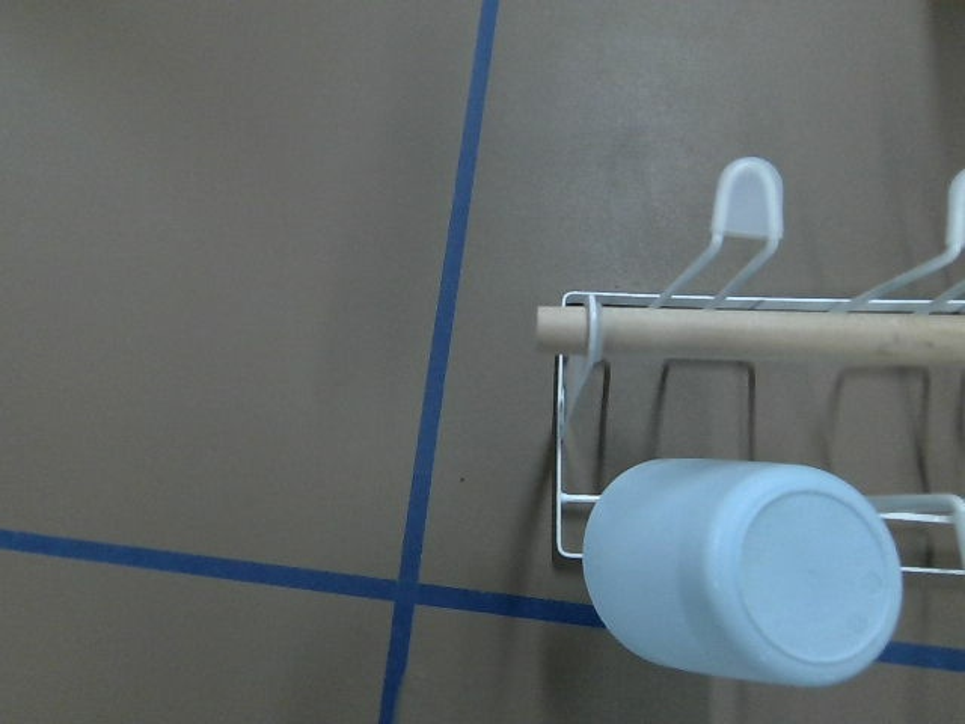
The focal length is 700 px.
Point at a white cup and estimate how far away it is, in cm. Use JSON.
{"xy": [756, 572], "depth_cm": 18.3}
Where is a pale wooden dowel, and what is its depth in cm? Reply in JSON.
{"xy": [876, 338], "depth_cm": 18.0}
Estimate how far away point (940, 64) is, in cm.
38.9
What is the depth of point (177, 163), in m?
0.409
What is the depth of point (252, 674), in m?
0.337
